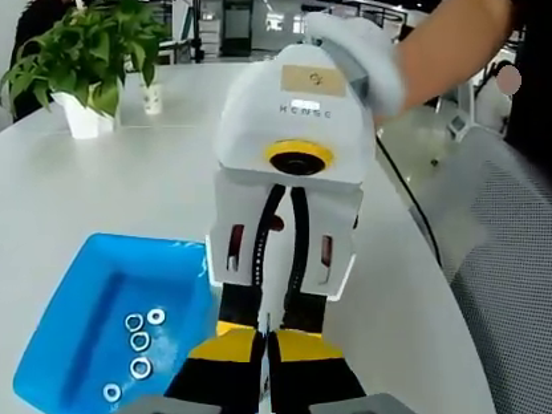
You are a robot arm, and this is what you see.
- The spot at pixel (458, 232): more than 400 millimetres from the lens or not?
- No
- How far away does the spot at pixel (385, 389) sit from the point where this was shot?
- Roughly 175 millimetres from the viewpoint.
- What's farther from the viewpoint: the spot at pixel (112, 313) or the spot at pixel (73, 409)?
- The spot at pixel (112, 313) is the farther one.
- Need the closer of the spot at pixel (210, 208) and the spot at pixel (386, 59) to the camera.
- That would be the spot at pixel (386, 59).
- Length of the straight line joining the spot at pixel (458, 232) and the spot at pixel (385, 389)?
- 225 millimetres or so.
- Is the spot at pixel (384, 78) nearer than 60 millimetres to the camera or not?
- No
